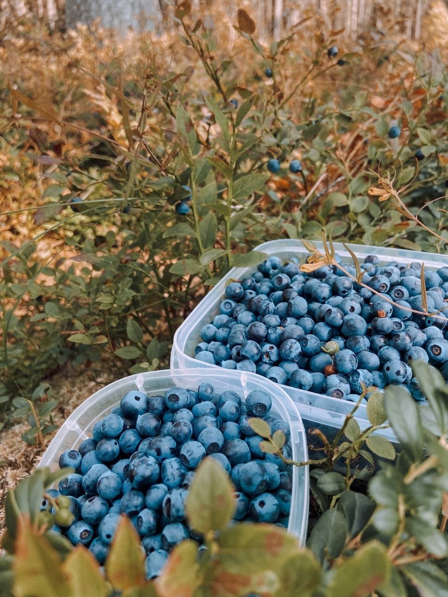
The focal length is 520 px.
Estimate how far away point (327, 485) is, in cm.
24.5
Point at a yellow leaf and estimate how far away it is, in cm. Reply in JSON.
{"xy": [125, 558], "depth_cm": 14.7}
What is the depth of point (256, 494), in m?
0.236
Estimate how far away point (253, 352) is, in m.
0.325
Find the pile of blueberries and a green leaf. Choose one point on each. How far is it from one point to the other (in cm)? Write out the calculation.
Pile of blueberries: pixel (164, 468), depth ≈ 24.6 cm
Green leaf: pixel (254, 548), depth ≈ 14.6 cm
Offset across the image ≈ 3.8 cm
Depth offset = 24.6 - 14.6 = 10.0 cm
Straight-line distance = √(offset across the image² + depth offset²) = √(3.8² + 10.0²) = 10.7 cm
